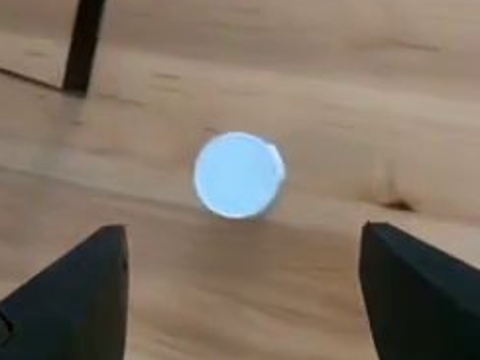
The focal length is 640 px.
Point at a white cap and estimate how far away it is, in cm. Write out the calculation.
Pixel: (240, 168)
Edges: (195, 175), (284, 175)
Span in the image = 284 - 195 = 89 px
True span: about 2.7 cm
Distance = focal length * true span / span in the image = 640 * 2.7 / 89 = 19.4 cm
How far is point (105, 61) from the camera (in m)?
0.272
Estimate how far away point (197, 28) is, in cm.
26.7
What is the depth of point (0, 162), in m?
0.276
